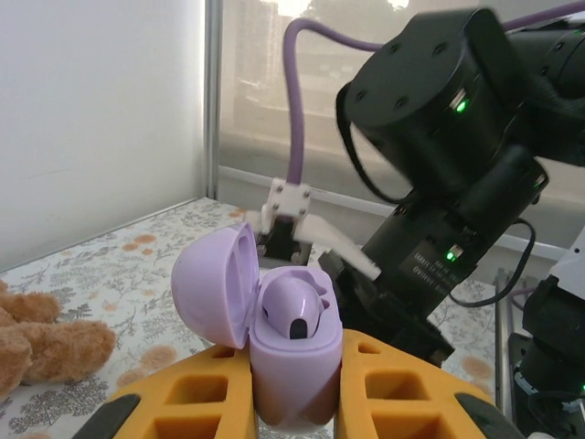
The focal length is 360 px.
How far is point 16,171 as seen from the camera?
1.943 ft

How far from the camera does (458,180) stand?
0.567 ft

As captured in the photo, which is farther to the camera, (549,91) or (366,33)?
(366,33)

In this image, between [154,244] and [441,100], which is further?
[154,244]

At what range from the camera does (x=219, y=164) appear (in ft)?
3.34

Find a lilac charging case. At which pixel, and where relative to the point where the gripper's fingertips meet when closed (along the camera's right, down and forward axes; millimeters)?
(292, 375), offset (-1, -5, -25)

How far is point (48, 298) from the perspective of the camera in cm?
46.9

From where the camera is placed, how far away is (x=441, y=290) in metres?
0.20

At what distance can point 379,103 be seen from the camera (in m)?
0.16

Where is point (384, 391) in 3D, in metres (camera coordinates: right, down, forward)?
(0.019, 0.033, 0.069)

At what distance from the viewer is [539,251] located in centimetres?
72.0

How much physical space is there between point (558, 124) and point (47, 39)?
70.4 cm

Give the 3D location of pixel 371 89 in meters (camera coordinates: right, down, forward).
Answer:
(0.039, -0.062, 0.170)

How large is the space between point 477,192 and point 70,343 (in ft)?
1.30

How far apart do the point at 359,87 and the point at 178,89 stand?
776 mm

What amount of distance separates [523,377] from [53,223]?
0.79 m

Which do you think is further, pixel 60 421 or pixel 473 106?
pixel 60 421

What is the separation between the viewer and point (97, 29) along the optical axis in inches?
25.34
